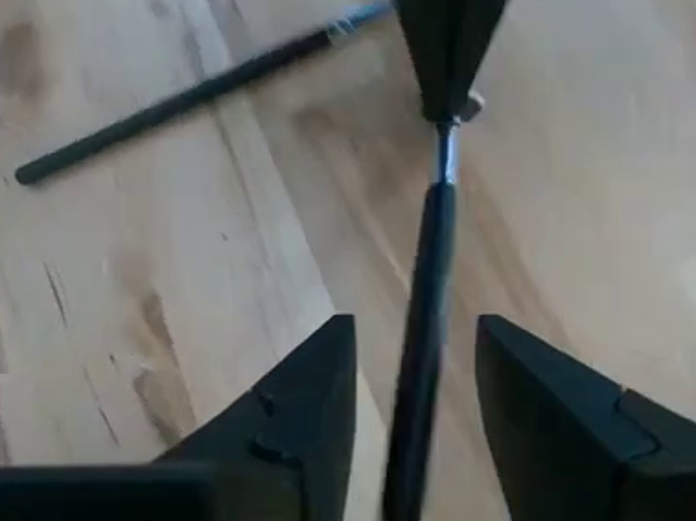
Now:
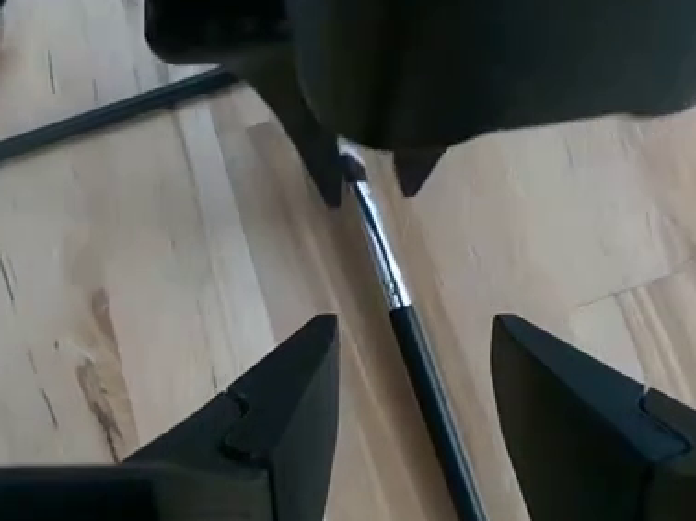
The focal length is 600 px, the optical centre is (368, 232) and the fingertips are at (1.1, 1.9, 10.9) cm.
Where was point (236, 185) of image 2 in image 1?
[285, 173]
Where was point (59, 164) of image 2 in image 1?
[102, 175]
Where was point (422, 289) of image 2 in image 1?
[502, 260]
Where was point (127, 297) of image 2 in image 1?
[183, 300]
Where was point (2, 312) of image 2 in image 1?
[54, 329]
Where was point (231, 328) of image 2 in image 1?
[293, 321]
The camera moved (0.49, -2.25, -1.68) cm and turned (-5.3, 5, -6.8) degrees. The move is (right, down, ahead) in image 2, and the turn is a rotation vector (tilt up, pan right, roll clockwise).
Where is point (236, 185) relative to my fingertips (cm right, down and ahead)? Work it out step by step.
Same point in image 1: (285, 173)
Lens distortion: small
With the camera's turn undone = (285, 173) rotated by (5.3, -5, 6.8) degrees = (241, 102)
Shift in y = 102 - 185 = -83 px
Pixels from centre = 102 - 232 = -130 px
Depth = (focal length * move down - pixels from centre * move ahead) / shift = (600 * (-2.25) - (-130) * (-1.68)) / (-83) = (-1350 - 218.4) / (-83) = -1568.4 / (-83) = 18.9 cm
Right of the camera = (x - centre x) * depth / focal length = (236 - 368) * 18.9 / 600 = -4.2 cm
Down from the camera = (y - centre y) * depth / focal length = (185 - 232) * 18.9 / 600 = -1.5 cm
Offset = (right, down, depth) - fingertips = (-4.2, -1.5, 18.9) - (1.1, 1.9, 10.9) = (-5.3, -3.4, 8.0) cm
Between the fingers? no
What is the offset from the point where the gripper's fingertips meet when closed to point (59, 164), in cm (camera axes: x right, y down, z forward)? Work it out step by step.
Same point in image 1: (102, 175)
Lens distortion: small
With the camera's turn undone = (102, 175) rotated by (5.3, -5, 6.8) degrees = (45, 78)
Shift in y = 78 - 164 = -86 px
Pixels from centre = 78 - 232 = -154 px
Depth = (focal length * move down - pixels from centre * move ahead) / shift = (600 * (-2.25) - (-154) * (-1.68)) / (-86) = (-1350 - 258.72) / (-86) = -1608.72 / (-86) = 18.7 cm
Right of the camera = (x - centre x) * depth / focal length = (59 - 368) * 18.7 / 600 = -9.6 cm
Down from the camera = (y - centre y) * depth / focal length = (164 - 232) * 18.7 / 600 = -2.1 cm
Offset = (right, down, depth) - fingertips = (-9.6, -2.1, 18.7) - (1.1, 1.9, 10.9) = (-10.7, -4.0, 7.8) cm
Between the fingers? no
